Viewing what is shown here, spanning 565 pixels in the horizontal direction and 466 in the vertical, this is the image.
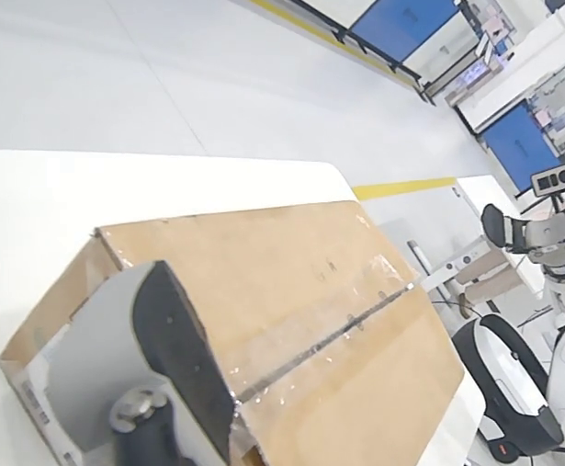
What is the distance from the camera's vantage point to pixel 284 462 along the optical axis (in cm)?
23.7

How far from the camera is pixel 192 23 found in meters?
2.397

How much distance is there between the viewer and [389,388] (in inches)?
13.37

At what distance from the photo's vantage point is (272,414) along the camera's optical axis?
25.1 centimetres

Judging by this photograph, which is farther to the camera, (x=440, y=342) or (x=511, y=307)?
(x=511, y=307)

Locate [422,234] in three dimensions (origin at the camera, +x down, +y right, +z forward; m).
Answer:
(0.006, 0.966, 2.971)

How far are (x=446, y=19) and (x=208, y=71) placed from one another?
154.69 inches

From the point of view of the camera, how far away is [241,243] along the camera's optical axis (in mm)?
329

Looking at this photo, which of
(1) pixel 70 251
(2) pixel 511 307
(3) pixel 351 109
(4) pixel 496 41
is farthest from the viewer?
(4) pixel 496 41

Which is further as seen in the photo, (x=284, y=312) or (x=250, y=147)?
(x=250, y=147)

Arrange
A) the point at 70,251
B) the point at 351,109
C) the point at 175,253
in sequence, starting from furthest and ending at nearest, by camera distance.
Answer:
1. the point at 351,109
2. the point at 70,251
3. the point at 175,253

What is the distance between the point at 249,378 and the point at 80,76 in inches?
63.41

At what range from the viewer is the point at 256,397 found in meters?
0.252

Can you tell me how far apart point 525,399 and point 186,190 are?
6.116 feet

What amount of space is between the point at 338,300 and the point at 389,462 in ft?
0.438

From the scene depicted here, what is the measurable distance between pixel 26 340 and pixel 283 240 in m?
0.185

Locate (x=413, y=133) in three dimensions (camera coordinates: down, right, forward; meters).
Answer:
(-1.005, 1.302, 4.337)

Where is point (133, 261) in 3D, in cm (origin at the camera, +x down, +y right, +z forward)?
(1.6, -7.9, 26.1)

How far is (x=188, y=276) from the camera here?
0.914 ft

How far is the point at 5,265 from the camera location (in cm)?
39.4

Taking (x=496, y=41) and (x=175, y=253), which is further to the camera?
(x=496, y=41)

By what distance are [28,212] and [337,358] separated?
0.300 metres

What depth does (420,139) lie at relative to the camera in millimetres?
4373
